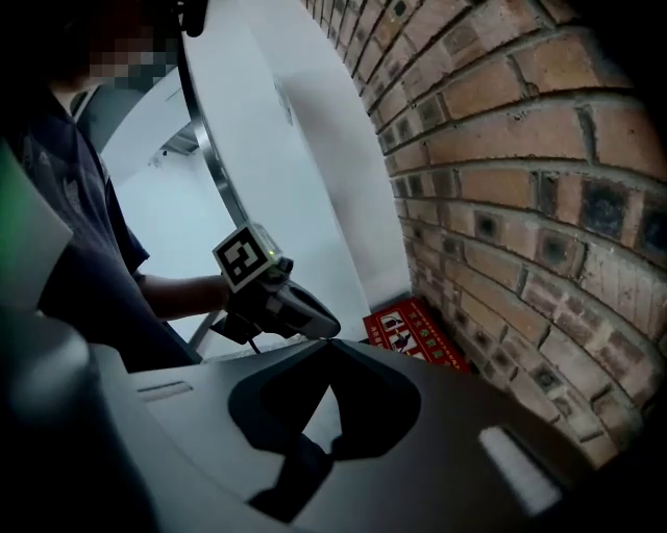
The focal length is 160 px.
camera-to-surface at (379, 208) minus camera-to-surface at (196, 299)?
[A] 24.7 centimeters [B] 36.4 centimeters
[A]
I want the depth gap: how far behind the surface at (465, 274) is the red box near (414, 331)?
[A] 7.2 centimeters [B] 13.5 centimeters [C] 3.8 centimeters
[B]
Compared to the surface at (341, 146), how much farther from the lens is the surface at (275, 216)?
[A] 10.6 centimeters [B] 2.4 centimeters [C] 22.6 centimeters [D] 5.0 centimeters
[C]
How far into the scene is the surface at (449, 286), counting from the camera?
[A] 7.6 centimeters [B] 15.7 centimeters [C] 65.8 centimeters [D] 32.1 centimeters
[D]
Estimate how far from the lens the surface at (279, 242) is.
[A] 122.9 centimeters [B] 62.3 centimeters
[B]
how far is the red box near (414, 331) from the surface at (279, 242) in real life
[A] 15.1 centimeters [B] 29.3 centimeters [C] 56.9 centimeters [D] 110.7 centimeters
[C]
